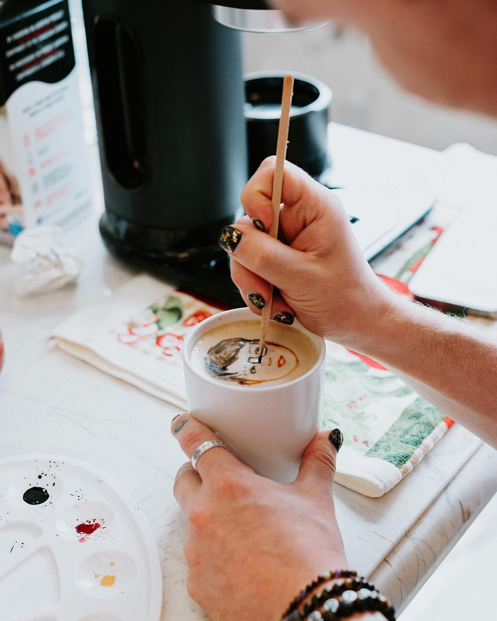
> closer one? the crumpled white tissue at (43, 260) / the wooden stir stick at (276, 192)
wooden stir stick
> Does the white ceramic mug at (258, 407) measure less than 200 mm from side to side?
Yes.
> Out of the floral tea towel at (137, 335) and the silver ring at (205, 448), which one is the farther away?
floral tea towel
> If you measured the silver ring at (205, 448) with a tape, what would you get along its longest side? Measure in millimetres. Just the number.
22
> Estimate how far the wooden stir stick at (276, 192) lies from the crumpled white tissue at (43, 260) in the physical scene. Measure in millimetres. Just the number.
299
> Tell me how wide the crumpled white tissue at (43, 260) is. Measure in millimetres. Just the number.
55
